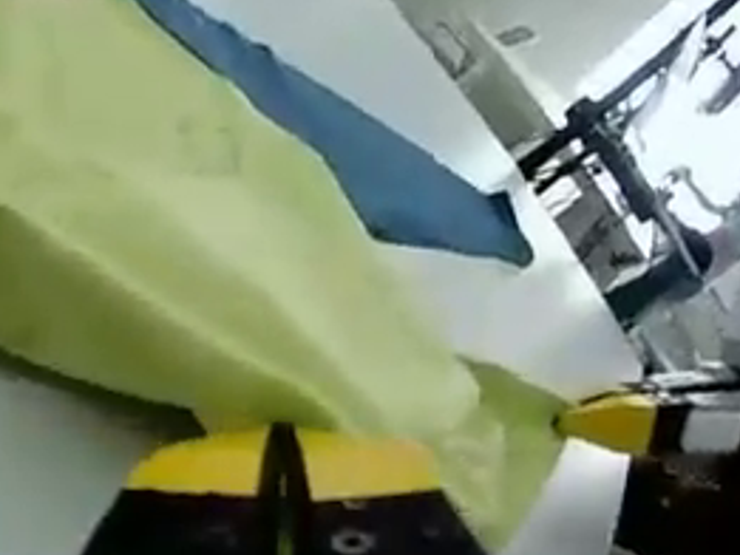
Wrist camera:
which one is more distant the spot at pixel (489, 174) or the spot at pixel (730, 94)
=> The spot at pixel (730, 94)
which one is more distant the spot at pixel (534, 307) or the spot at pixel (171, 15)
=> The spot at pixel (534, 307)
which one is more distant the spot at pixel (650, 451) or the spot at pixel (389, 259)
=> The spot at pixel (389, 259)
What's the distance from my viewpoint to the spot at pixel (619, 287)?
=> ~240.4 centimeters
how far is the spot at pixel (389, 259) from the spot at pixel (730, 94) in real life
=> ~169.8 centimeters
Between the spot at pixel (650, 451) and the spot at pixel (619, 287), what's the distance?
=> ~232.5 centimeters
